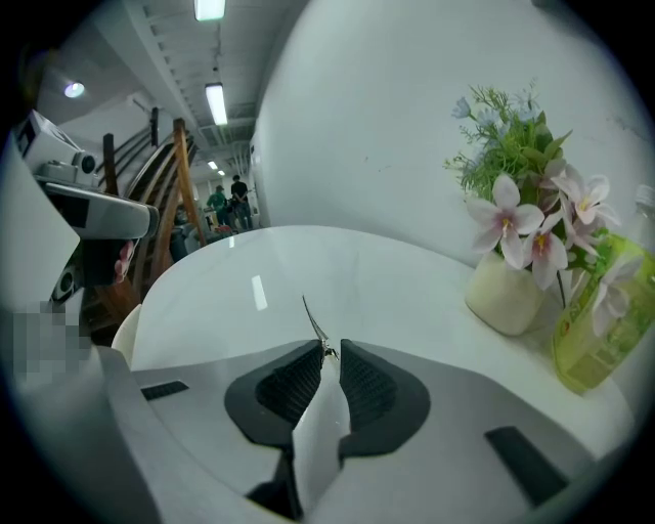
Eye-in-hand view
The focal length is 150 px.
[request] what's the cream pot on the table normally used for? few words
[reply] Holding plants or flowers
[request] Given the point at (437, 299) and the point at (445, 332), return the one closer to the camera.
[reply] point at (445, 332)
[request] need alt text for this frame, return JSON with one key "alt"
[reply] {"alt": "Fisheye view over a gripper with black ridged fingers at a white round table, with potted flowers and a yellow-green container on the right"}
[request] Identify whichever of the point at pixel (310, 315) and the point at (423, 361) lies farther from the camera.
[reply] point at pixel (310, 315)
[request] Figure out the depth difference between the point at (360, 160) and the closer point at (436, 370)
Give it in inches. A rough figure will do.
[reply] 13
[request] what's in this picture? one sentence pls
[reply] A wrist or gripper camera looks across a glossy white table with a pot of pale pink and blue flowers beside a yellow-green container, while people stand in the background of a room with ceiling lights.
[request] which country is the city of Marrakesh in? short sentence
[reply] Marrakesh is in Morocco.
